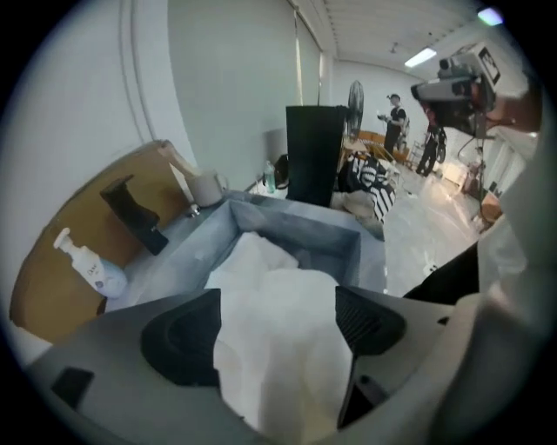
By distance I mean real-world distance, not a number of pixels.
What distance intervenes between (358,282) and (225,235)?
34.5cm

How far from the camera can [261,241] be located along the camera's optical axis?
1.097 ft

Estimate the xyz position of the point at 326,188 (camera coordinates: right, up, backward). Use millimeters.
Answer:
(384, 297, -1063)

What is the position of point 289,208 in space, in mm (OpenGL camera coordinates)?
(18, 35, -304)

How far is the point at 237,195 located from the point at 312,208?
0.692 ft

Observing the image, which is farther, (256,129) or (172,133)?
(256,129)

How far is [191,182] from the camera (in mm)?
267

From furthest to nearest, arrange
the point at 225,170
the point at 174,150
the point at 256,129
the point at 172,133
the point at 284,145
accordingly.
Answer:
the point at 284,145 > the point at 256,129 > the point at 225,170 > the point at 172,133 > the point at 174,150

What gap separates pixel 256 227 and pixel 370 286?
29.9 cm

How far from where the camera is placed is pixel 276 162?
1.200 m

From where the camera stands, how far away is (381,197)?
3.440 feet

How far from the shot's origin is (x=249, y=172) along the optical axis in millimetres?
977

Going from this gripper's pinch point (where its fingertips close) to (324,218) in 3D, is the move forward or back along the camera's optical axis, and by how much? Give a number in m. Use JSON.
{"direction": "forward", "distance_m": 0.164}

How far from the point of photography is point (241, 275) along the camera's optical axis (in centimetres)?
25.2

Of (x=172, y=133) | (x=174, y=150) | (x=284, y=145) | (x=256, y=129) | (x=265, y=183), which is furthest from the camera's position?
(x=284, y=145)

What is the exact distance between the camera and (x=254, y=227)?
1.214ft

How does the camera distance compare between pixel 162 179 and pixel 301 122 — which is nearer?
pixel 162 179

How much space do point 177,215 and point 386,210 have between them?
158.9cm

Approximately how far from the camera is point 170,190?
0.946 feet

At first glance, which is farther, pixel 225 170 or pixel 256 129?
pixel 256 129

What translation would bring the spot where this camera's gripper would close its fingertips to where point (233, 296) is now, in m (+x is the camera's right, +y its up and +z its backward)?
(-0.097, -0.084, -0.108)

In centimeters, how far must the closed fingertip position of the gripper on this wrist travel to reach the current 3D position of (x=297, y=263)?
21.2

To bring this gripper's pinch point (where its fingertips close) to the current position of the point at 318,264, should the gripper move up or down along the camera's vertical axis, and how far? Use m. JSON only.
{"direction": "down", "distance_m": 0.051}

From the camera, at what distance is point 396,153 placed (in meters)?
2.858

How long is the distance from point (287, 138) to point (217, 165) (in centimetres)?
57.5

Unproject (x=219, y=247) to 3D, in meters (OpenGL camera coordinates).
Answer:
(-0.177, -0.070, -0.352)

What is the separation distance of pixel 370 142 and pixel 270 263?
4.574 meters
